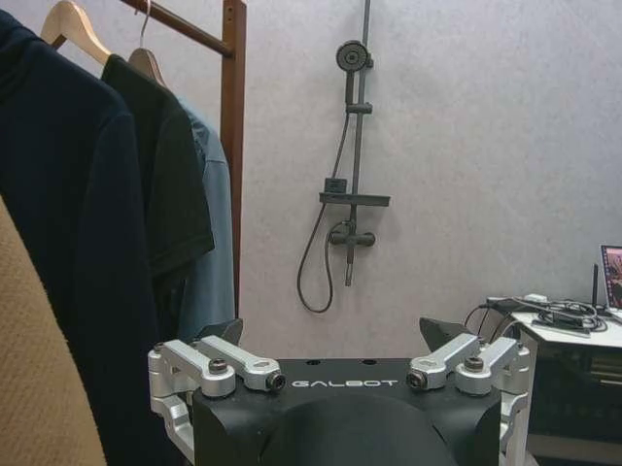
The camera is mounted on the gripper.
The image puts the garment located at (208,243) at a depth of 0.5m.
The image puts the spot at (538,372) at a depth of 1.4m.
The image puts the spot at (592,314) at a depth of 1.3m.
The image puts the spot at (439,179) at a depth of 1.6m.
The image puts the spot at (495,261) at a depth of 1.6m.
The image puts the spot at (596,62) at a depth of 1.5m.
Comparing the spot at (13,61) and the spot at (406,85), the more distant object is the spot at (406,85).
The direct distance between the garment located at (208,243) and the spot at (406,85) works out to 1.3m.
